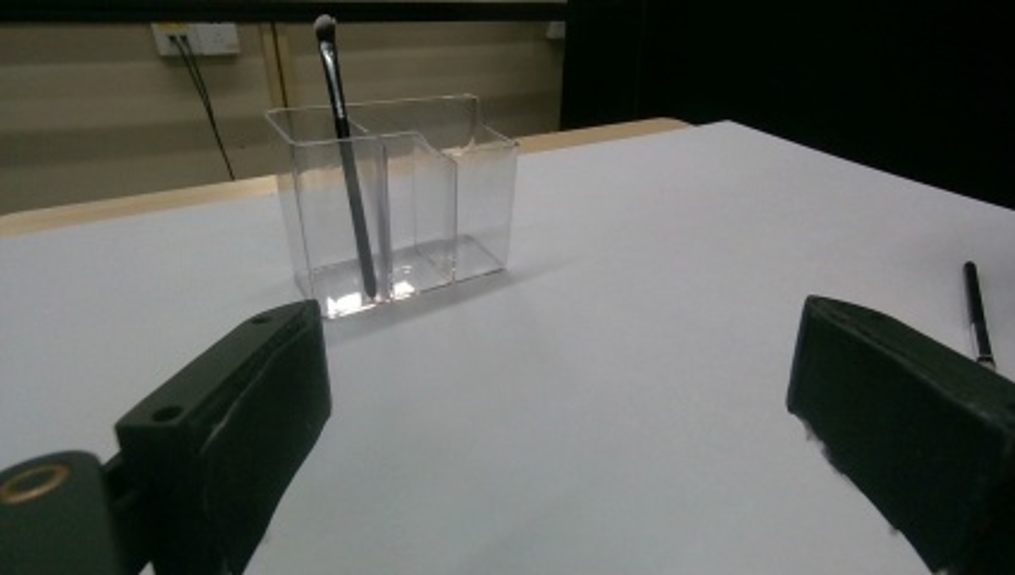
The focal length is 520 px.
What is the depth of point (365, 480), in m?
0.207
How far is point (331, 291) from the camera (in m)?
0.282
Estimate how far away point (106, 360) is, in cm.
25.2
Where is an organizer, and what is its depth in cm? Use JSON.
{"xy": [434, 164], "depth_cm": 27.6}
